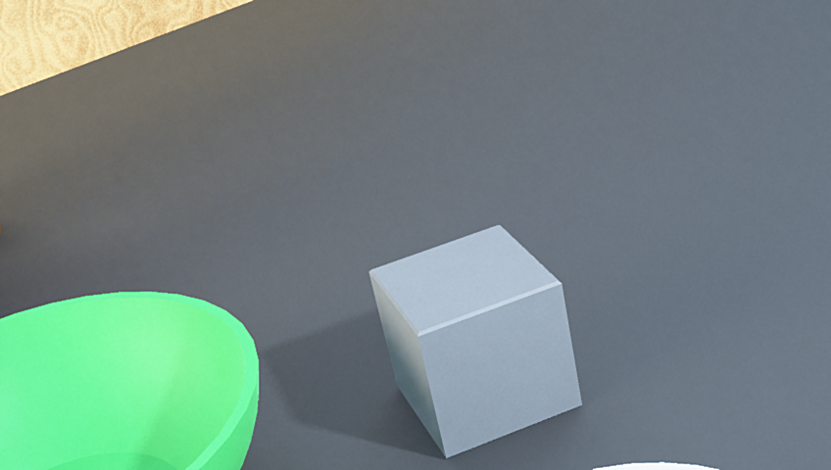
camera distance difference point (362, 118) vs point (10, 306) - 3.6 inches
point (490, 456) distance to camera - 12.9 inches
the block at (477, 339) camera distance - 12.6 inches
sensor-to-point (21, 408) distance - 14.2 inches
